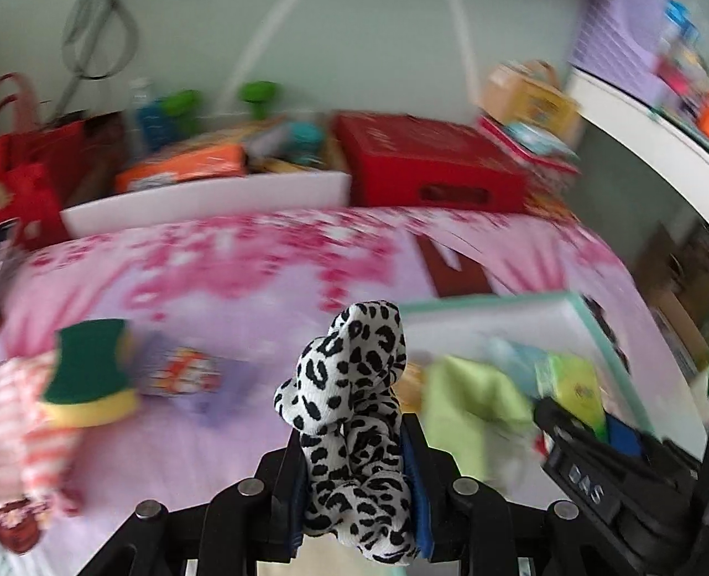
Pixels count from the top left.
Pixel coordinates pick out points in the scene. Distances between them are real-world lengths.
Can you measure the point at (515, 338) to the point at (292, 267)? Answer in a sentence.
From the point at (515, 338) to the point at (292, 267) it is 9.5 in.
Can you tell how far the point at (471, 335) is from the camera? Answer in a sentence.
The point at (471, 335) sits 12.3 in from the camera.
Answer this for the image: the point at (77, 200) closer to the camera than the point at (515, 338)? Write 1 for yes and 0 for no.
0
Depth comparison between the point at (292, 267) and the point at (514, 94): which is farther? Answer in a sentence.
Of the point at (292, 267) and the point at (514, 94), the more remote from the camera is the point at (514, 94).
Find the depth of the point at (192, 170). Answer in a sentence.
The point at (192, 170) is at a depth of 15.5 in.
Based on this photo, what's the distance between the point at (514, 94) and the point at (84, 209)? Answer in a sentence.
The straight-line distance between the point at (514, 94) and the point at (84, 209) is 31.1 in.
